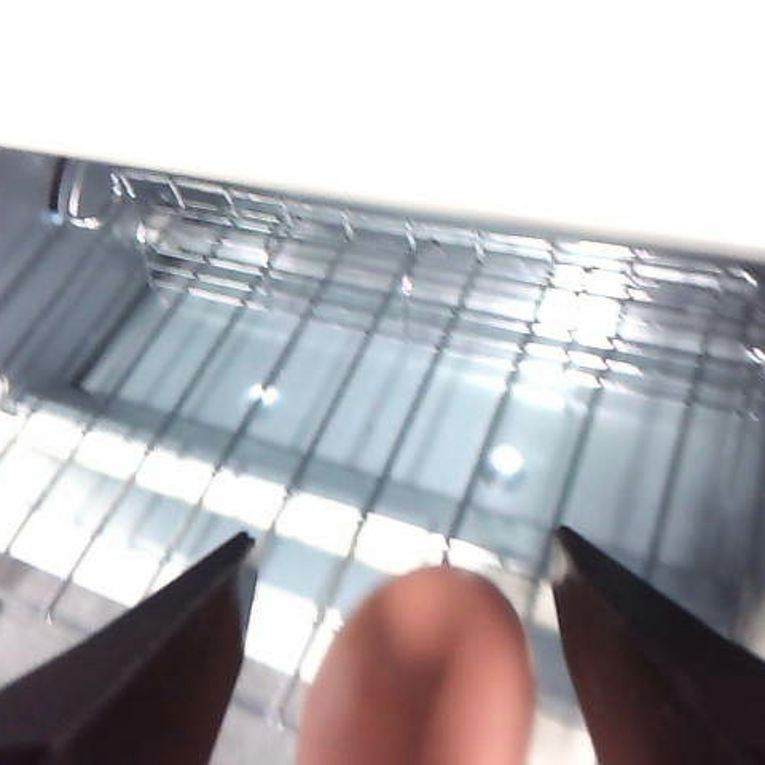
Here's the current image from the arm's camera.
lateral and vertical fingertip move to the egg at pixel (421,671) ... right 0.2 centimeters, down 1.6 centimeters
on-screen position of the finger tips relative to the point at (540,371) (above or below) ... below
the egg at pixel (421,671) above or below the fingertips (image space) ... below
